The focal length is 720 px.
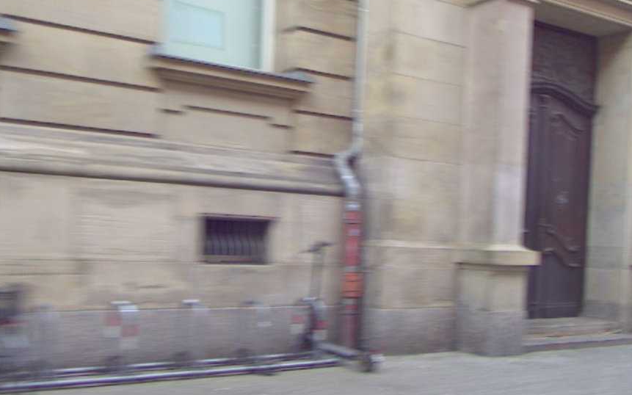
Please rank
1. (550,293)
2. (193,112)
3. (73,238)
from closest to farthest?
(73,238), (193,112), (550,293)

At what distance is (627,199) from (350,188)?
4.73 m

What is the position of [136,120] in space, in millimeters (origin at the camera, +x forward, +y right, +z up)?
(7344, -1845, 761)

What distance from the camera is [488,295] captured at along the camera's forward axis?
8748 mm

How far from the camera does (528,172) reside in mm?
10748

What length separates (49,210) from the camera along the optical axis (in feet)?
21.4

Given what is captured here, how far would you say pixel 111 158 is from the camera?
6962mm

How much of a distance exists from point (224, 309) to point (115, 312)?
4.09ft

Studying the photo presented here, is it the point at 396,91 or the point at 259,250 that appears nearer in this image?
the point at 259,250

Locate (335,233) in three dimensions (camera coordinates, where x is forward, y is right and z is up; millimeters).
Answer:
(8560, 209, -408)

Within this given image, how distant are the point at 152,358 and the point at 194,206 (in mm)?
1575

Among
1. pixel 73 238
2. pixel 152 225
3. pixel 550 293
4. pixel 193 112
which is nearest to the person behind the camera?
pixel 73 238

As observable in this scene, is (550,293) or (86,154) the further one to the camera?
(550,293)

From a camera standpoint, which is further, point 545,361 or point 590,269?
point 590,269

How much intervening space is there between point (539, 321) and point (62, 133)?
21.5 feet

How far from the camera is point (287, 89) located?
27.9ft

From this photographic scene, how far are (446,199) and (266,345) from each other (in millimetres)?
2949

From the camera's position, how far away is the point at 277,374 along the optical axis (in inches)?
264

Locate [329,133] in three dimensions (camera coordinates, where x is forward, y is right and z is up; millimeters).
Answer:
(8847, 143, 725)

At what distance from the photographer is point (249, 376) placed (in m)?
6.61

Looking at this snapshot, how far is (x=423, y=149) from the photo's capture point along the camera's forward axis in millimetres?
8902

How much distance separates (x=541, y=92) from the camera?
1076 centimetres

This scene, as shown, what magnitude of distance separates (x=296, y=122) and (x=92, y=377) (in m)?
3.82
